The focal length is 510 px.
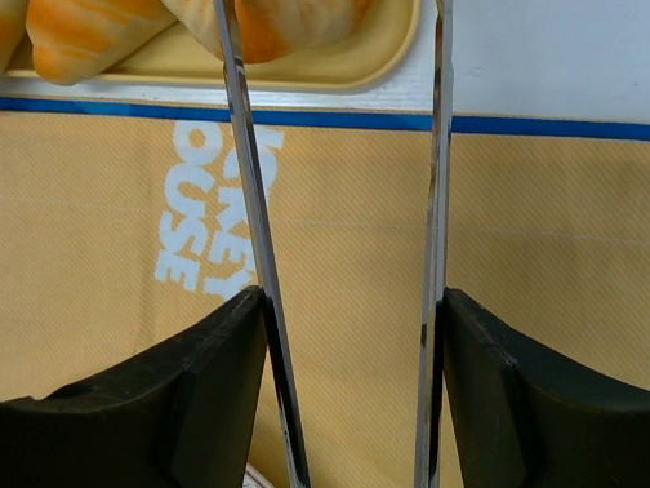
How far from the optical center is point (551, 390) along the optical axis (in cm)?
7.0

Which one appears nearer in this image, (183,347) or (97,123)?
(183,347)

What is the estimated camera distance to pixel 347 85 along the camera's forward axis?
0.223m

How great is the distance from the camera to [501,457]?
8.3cm

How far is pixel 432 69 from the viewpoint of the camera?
221mm

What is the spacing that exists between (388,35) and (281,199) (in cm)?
8.9

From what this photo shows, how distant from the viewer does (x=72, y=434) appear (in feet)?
0.176

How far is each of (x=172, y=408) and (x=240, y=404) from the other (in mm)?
42

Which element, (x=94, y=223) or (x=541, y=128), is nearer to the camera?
(x=541, y=128)

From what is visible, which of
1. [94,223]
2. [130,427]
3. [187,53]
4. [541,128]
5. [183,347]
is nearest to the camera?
[130,427]

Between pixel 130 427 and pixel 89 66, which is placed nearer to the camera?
pixel 130 427

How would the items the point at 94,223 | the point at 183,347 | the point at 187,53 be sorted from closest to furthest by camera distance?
the point at 183,347, the point at 187,53, the point at 94,223

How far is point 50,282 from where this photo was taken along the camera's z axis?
0.904 feet

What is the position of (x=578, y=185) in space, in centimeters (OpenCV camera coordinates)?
(11.2, -2.6, 21.7)

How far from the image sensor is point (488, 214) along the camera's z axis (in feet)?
0.745

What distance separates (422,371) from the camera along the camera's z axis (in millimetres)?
231

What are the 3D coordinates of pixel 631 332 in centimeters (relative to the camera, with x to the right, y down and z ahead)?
(14.0, 4.0, 22.4)

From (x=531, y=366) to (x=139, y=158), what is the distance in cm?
22.0

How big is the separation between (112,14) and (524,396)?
212 millimetres

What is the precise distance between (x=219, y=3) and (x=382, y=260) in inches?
5.06

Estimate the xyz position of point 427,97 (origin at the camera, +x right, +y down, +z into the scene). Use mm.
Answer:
(46, -66, 224)

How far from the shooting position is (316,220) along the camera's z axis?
24.2 cm

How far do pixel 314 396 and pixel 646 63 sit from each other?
21.6cm
